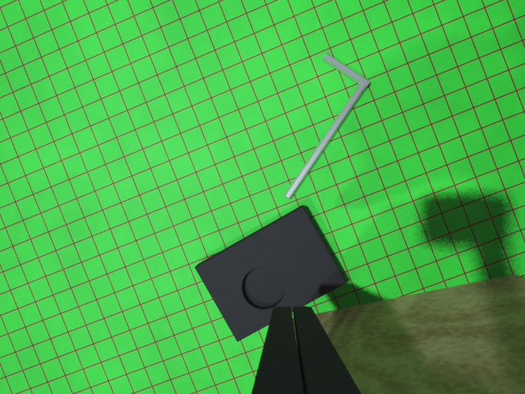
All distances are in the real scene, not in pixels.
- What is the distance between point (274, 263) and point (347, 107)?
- 91 millimeters
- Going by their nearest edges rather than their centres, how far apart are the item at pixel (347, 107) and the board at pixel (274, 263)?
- 6 millimeters
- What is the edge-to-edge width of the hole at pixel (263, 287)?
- 23 millimeters
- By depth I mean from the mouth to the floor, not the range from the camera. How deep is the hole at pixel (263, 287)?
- 4 millimeters
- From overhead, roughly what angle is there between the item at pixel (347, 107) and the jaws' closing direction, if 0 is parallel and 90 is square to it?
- 55 deg
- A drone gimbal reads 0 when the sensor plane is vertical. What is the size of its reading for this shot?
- 85 deg
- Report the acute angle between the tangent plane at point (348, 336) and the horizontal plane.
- 90 deg
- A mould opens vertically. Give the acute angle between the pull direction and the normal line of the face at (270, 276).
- 0 deg
